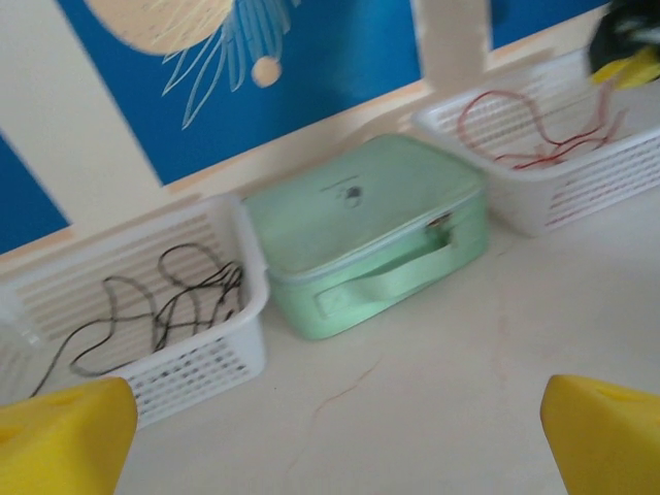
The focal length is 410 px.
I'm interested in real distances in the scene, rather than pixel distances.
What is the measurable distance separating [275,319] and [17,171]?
1.167 ft

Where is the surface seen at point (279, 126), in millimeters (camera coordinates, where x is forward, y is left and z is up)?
(569, 71, 169)

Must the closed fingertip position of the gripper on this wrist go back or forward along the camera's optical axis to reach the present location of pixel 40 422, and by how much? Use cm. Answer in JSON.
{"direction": "back", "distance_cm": 2.3}

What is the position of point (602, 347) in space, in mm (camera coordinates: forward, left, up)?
(328, -222, -82)

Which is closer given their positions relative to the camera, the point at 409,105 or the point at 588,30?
the point at 409,105

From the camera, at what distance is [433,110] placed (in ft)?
1.859

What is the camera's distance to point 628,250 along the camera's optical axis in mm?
401

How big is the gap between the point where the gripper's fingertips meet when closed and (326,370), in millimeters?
304

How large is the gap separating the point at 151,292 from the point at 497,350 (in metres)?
0.429

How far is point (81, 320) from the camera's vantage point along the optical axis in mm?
526

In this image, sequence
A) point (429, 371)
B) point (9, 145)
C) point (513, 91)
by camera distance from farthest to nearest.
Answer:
point (513, 91), point (9, 145), point (429, 371)

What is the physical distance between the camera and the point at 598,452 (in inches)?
2.97

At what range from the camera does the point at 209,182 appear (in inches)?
22.38

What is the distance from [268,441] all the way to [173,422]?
0.105 metres

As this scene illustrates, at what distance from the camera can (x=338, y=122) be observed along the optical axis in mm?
598

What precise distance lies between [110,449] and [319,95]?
0.549 metres

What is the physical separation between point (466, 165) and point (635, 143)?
5.88 inches

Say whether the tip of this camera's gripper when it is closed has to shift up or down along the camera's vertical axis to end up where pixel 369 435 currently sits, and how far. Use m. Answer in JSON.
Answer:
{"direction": "down", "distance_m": 0.116}

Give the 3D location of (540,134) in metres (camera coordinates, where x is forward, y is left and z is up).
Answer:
(0.615, -0.321, 0.172)

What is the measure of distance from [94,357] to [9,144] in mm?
266

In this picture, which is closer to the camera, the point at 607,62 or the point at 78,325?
the point at 607,62

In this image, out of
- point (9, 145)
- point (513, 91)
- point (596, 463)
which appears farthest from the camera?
point (513, 91)

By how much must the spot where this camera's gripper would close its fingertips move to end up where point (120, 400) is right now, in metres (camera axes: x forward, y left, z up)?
(-0.004, 0.048, 0.001)

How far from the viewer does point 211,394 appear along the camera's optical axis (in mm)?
386

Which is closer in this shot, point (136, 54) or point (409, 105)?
point (136, 54)

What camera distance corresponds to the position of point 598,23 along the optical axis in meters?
0.433

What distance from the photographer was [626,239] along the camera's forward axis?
41.3 cm
